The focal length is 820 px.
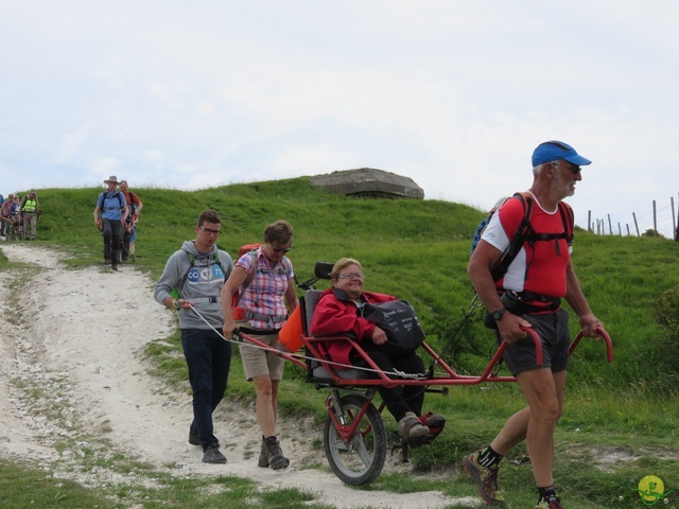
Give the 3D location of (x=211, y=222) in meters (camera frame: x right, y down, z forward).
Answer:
(-1.25, -0.32, 8.02)

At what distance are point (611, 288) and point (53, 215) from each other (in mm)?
19236

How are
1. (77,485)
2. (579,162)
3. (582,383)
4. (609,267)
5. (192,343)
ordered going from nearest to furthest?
(579,162) → (77,485) → (192,343) → (582,383) → (609,267)

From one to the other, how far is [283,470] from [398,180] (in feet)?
103

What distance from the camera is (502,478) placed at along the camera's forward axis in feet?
21.5

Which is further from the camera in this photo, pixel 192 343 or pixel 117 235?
pixel 117 235

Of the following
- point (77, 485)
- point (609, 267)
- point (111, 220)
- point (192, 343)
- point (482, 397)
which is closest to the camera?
point (77, 485)

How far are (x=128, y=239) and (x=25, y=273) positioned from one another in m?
2.87

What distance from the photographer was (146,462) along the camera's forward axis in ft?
27.0

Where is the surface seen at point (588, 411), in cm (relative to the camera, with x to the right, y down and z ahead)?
(261, 166, 865)

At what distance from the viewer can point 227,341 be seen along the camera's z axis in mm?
8305

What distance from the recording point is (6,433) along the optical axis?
9.08 meters

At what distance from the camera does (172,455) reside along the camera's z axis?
8516 millimetres

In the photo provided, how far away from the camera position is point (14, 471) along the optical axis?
7.16 meters

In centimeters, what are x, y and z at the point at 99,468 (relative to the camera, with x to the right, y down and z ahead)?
(-225, 200, 771)

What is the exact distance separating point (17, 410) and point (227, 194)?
2613 centimetres

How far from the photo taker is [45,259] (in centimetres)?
2098

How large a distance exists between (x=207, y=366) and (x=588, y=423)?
12.5ft

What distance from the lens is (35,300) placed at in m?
16.1

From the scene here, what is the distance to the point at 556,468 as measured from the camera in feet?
21.1

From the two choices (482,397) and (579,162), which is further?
(482,397)

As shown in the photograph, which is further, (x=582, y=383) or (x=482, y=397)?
(x=582, y=383)

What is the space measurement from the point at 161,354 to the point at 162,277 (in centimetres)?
471
